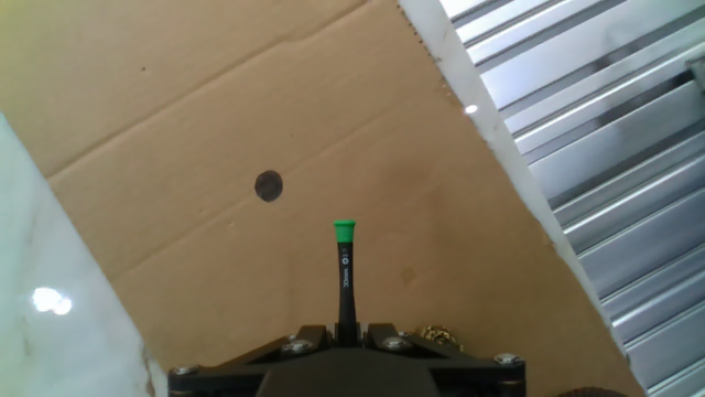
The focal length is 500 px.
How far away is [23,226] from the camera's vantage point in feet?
1.198

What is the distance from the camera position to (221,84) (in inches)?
14.57

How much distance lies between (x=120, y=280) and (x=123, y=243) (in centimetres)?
2.7

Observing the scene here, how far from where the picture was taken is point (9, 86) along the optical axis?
363 millimetres

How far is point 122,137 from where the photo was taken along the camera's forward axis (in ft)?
1.200

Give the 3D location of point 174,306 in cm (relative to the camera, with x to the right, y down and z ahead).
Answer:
(-13.2, 8.2, 36.4)

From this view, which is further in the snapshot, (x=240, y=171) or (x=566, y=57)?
(x=566, y=57)

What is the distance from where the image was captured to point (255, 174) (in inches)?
14.52

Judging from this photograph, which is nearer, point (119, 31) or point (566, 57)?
point (119, 31)

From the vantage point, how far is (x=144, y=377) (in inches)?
14.40

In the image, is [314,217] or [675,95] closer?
[314,217]

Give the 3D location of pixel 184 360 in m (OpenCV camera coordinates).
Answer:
(-0.124, 0.121, 0.363)

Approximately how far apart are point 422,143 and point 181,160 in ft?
0.589

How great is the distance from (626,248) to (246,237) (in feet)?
0.956

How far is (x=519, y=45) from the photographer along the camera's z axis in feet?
1.282

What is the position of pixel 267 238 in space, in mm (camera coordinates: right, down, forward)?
(-66, 33, 367)

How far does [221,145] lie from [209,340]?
0.143 m

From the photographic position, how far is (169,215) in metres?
0.365

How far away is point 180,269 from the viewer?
0.364m

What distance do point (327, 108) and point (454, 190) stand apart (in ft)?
0.372

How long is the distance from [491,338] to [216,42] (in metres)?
0.300
